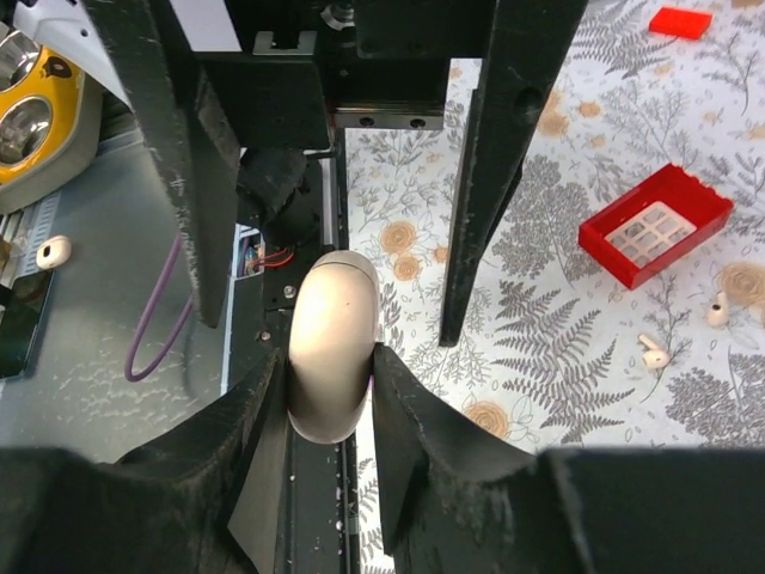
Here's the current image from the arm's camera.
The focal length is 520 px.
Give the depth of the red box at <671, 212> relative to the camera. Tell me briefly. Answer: Looks like 457 millimetres.
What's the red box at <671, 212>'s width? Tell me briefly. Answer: Maybe 72 millimetres.
